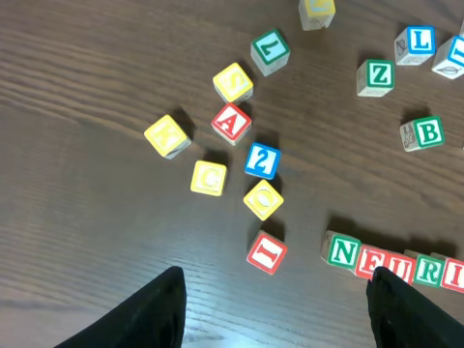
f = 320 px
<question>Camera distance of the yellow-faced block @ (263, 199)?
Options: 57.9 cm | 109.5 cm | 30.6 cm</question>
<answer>30.6 cm</answer>
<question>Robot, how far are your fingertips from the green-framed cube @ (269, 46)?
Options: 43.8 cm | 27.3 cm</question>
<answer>27.3 cm</answer>
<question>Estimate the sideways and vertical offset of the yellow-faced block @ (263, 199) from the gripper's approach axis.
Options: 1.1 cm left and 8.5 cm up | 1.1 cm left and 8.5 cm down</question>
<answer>1.1 cm left and 8.5 cm down</answer>
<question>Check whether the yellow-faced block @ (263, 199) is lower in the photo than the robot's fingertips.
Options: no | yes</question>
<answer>no</answer>
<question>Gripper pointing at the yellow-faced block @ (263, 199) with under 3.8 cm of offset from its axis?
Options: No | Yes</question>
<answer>No</answer>
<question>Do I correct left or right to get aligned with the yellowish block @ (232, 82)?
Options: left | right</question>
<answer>left</answer>
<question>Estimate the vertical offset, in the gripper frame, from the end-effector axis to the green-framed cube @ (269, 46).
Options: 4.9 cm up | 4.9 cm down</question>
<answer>4.9 cm up</answer>
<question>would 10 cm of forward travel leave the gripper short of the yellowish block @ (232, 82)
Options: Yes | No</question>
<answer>Yes</answer>
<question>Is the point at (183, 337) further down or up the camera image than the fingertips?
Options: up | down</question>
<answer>down</answer>
